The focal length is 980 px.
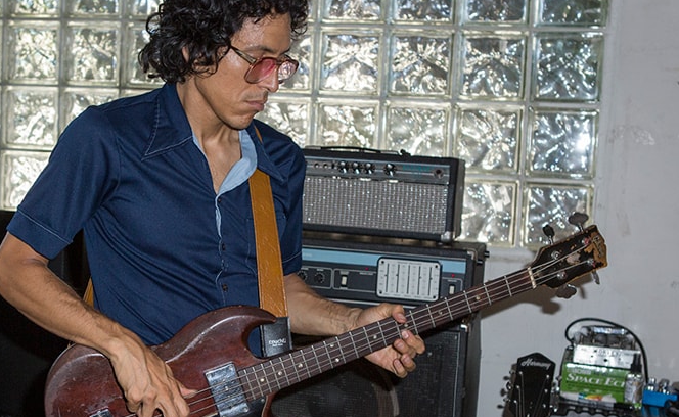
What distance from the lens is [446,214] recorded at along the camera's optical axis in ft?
8.31

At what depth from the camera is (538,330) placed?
9.67 feet

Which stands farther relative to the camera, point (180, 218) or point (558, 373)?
point (558, 373)

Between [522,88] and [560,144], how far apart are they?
20cm

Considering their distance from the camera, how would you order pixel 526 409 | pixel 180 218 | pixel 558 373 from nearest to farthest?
pixel 180 218, pixel 526 409, pixel 558 373

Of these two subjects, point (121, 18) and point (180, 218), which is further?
point (121, 18)

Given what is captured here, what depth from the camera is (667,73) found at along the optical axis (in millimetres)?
2860

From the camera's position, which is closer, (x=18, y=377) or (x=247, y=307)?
(x=247, y=307)

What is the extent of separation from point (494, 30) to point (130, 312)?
1.77m

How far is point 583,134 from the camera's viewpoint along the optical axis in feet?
9.64

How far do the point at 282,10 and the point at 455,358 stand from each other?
115cm

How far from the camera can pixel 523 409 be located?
231cm

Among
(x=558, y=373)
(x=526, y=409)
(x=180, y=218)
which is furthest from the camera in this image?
(x=558, y=373)

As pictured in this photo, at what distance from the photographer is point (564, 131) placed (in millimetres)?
2954

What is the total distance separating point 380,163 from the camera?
256 centimetres

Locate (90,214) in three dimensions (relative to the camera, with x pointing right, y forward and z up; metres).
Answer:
(-0.39, 1.52, -0.01)

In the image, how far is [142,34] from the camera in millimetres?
3207

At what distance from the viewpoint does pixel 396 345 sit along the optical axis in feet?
5.96

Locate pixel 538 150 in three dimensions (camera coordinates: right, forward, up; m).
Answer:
(0.59, 2.98, 0.17)

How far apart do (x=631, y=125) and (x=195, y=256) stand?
5.61 feet

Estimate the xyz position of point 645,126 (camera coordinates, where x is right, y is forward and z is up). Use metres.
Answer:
(0.88, 2.88, 0.24)

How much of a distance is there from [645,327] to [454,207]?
0.76 metres

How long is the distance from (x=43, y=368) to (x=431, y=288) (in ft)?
3.54
